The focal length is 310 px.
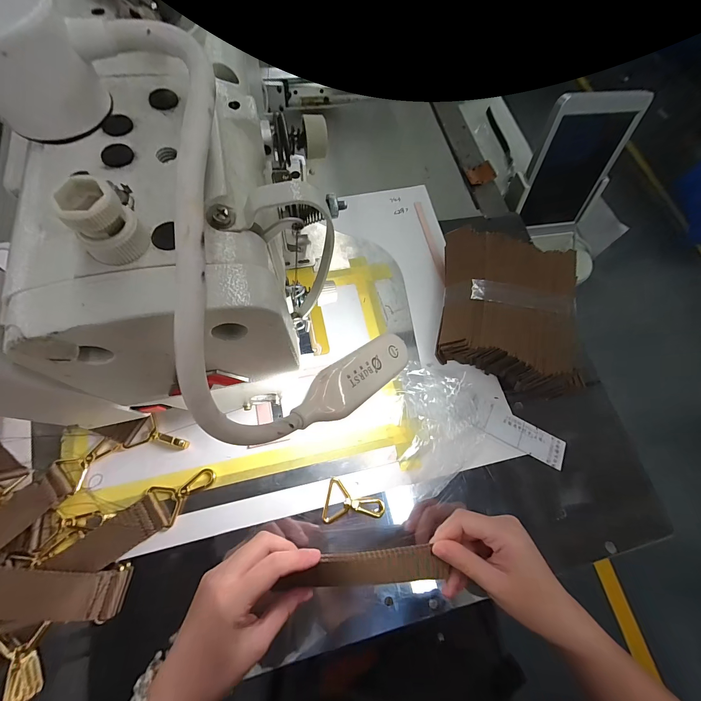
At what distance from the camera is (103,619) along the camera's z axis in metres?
0.272

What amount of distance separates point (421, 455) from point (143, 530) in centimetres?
28.5

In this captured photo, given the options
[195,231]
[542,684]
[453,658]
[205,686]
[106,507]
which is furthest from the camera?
[453,658]

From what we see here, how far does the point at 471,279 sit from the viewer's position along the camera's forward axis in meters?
0.367

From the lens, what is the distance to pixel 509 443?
14.02 inches

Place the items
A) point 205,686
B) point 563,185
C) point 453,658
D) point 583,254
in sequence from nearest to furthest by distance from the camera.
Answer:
point 205,686 → point 453,658 → point 563,185 → point 583,254

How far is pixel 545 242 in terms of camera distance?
614 mm

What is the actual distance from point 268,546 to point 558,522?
0.305 meters

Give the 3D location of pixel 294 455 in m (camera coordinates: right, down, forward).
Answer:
(-0.060, 0.113, 0.335)

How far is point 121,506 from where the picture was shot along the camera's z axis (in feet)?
1.004

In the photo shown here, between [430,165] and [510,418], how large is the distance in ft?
1.359

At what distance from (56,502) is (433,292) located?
463 millimetres

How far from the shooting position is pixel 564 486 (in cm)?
34.8

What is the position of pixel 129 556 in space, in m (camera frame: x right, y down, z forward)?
(-0.208, 0.194, 0.293)

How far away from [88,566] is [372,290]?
0.404m

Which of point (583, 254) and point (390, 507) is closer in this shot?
point (390, 507)

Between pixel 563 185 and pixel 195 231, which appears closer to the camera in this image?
pixel 195 231

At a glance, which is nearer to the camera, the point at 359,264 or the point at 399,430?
the point at 399,430

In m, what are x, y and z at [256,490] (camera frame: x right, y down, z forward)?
(-0.097, 0.145, 0.322)

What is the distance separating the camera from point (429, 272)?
0.429m

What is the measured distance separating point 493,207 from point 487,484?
0.421 metres

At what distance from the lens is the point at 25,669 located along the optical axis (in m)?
0.262

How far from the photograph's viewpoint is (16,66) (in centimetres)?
10.2
